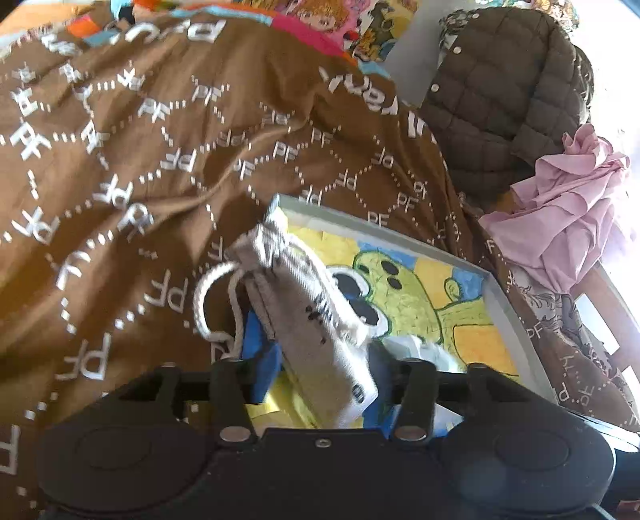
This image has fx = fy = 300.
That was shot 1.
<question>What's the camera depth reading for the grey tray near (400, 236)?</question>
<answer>365mm</answer>
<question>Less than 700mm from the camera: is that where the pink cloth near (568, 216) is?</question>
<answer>yes</answer>
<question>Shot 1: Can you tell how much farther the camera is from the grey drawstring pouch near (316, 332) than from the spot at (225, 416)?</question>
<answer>113mm</answer>
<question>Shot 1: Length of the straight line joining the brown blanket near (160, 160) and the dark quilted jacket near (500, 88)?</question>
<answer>753mm</answer>
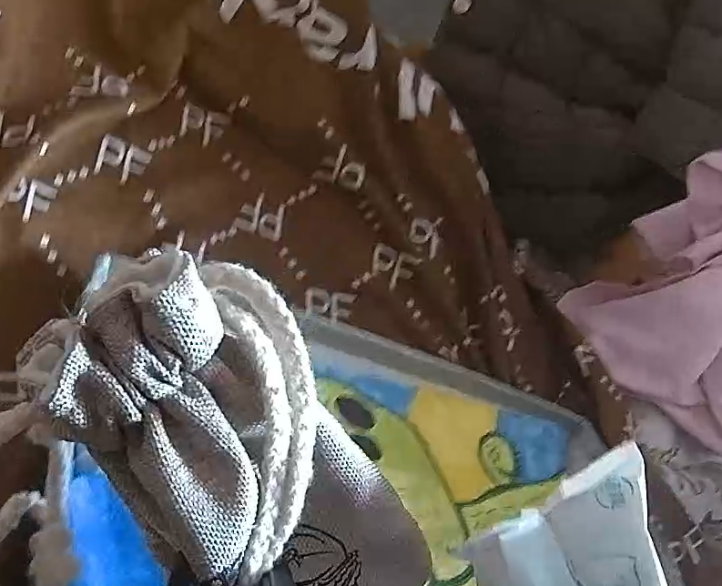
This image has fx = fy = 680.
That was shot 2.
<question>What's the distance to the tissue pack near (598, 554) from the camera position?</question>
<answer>197mm</answer>
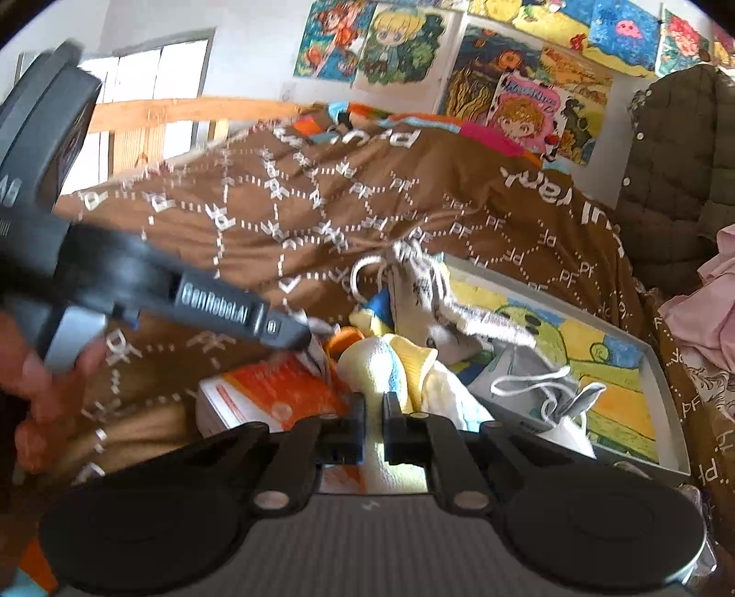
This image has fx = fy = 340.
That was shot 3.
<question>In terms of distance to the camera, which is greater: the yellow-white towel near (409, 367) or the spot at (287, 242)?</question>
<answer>the spot at (287, 242)</answer>
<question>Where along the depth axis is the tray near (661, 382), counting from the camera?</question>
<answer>309mm</answer>
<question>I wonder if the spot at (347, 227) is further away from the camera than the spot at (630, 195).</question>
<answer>no</answer>
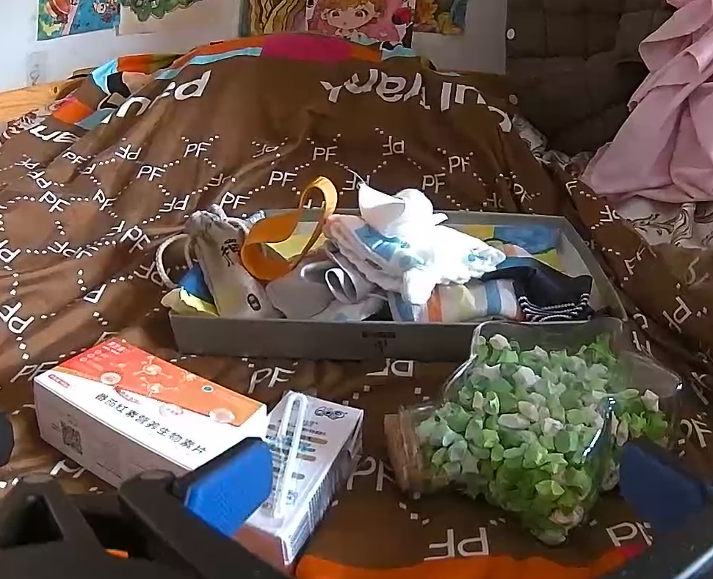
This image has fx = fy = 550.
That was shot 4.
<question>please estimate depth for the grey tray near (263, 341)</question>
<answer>406mm</answer>
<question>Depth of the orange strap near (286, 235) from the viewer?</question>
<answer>449mm</answer>
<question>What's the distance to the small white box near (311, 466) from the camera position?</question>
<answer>278mm</answer>
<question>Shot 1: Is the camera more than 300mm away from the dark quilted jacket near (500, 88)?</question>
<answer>yes</answer>
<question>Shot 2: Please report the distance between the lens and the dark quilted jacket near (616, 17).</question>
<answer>704mm</answer>
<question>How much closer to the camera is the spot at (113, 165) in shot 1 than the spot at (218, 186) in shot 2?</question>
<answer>216mm</answer>
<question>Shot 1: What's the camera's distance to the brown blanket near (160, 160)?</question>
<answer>235mm</answer>
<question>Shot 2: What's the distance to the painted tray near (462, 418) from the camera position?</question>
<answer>421mm</answer>
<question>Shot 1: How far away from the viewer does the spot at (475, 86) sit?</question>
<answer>573mm</answer>
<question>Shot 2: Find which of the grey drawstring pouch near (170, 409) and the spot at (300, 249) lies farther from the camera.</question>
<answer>the spot at (300, 249)</answer>
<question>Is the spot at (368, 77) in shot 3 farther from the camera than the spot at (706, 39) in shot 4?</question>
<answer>yes</answer>
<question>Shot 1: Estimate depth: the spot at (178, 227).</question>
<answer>214mm</answer>
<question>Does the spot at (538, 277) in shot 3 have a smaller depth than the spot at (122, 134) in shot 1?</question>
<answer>no</answer>
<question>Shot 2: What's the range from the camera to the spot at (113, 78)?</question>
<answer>375mm</answer>
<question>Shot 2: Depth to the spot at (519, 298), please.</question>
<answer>548mm</answer>
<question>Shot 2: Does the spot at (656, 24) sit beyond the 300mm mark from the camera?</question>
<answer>yes</answer>
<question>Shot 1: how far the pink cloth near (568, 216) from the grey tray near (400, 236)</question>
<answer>365mm</answer>
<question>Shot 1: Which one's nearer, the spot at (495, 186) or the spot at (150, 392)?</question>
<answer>the spot at (150, 392)</answer>
